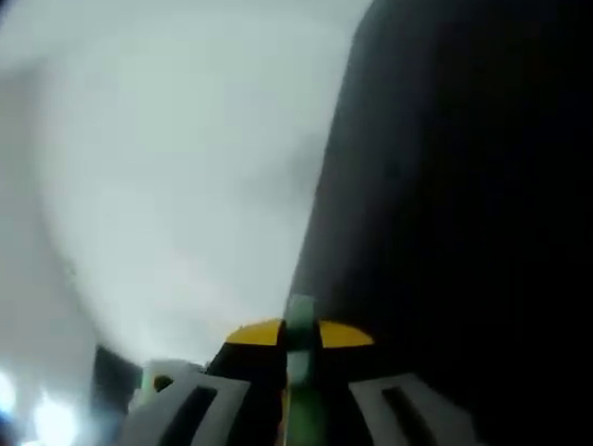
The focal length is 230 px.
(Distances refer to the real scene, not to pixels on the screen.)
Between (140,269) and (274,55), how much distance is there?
1.037 meters

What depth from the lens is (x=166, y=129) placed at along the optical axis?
0.592 m

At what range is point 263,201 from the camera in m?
0.714

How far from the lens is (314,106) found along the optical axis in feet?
1.849

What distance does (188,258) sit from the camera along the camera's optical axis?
849 millimetres

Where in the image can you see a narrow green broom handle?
(299, 389)

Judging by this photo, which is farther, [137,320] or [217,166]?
[137,320]

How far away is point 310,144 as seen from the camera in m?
0.619

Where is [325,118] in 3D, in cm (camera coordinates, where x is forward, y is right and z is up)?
(58.1, 8.0, 28.2)

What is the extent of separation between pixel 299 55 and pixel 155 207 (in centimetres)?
69.4

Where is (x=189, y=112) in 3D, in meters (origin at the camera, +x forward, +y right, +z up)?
(0.568, -0.312, 0.321)

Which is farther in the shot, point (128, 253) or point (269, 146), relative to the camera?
point (128, 253)

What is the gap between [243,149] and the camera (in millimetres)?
629

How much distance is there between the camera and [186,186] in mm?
691

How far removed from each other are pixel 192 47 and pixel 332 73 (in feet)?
1.331

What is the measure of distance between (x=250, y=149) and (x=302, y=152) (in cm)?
15.1

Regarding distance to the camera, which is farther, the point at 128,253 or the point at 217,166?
the point at 128,253

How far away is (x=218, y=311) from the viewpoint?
102.0cm
